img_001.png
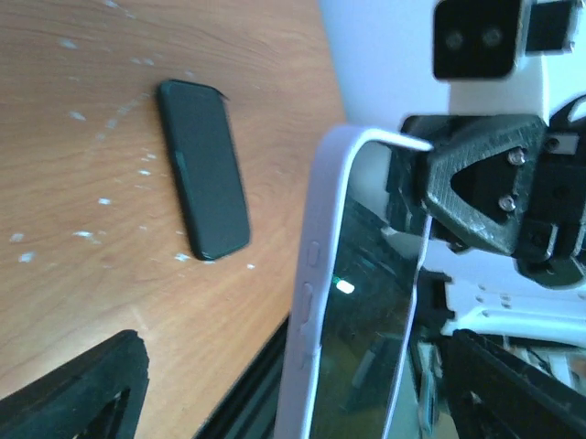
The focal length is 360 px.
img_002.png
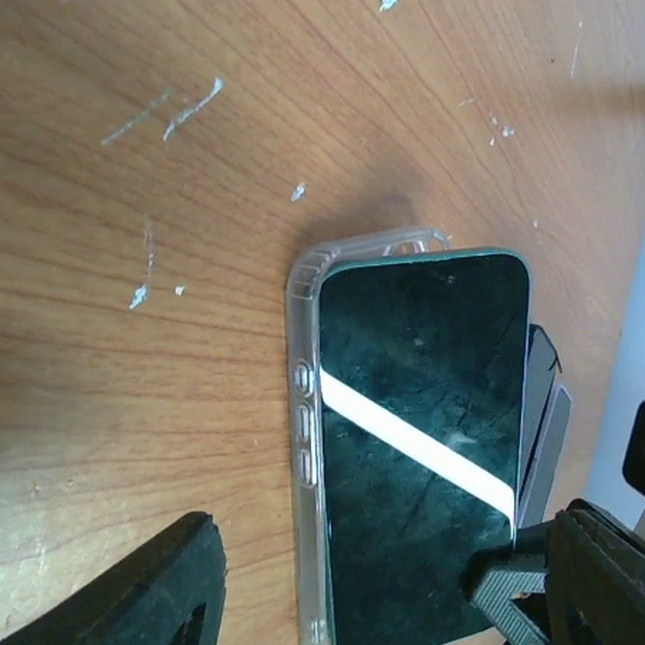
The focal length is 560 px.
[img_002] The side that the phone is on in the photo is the right.
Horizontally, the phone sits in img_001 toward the left.
